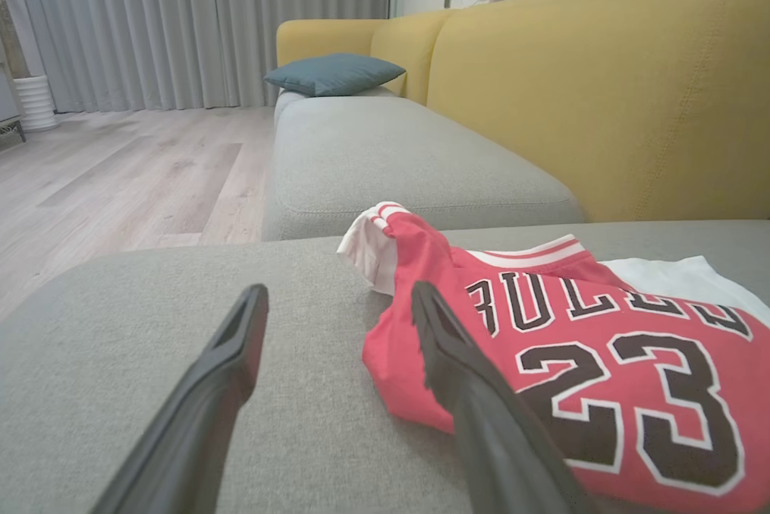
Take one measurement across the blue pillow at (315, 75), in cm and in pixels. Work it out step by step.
Real size ≈ 65.2 cm
Edge pixels: (265, 77), (403, 72)
Size in pixels = sqrt((403 - 265)^2 + (77 - 72)^2) = 138 px
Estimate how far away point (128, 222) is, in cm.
133.4
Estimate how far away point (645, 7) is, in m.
0.566
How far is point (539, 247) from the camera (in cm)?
26.7
